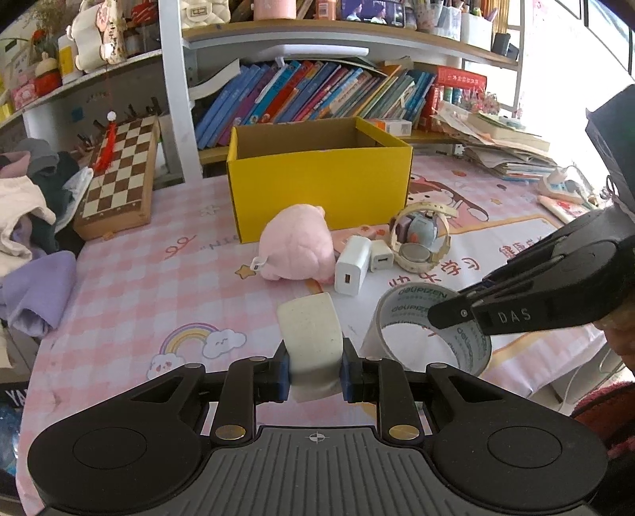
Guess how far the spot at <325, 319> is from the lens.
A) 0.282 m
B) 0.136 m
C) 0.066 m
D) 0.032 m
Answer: B
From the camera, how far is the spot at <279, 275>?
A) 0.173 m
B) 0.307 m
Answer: B
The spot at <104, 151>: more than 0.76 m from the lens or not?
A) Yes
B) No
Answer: B
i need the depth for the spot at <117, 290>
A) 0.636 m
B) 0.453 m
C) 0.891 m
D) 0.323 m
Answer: D
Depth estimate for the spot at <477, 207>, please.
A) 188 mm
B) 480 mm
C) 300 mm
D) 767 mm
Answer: B
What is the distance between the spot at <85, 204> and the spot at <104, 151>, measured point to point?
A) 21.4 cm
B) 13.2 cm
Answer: B
